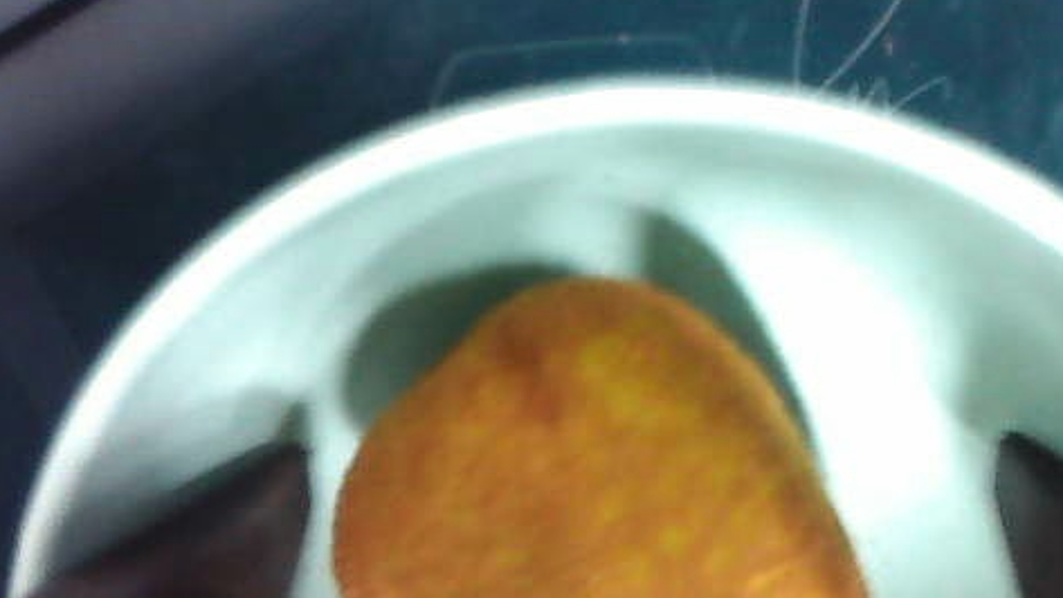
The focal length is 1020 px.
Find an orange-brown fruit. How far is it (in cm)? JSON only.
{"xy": [596, 524], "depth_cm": 10.6}
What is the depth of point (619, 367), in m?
0.11
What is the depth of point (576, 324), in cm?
11.4
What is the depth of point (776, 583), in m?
0.11
